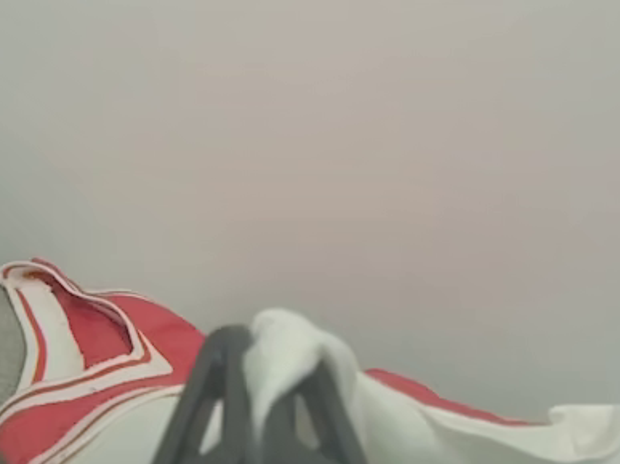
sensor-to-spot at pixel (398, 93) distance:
52 cm
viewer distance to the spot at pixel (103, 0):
46 cm
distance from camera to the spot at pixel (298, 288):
58 cm
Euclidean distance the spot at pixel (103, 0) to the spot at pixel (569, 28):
29 cm
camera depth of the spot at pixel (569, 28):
52 cm
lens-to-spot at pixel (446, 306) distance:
61 cm
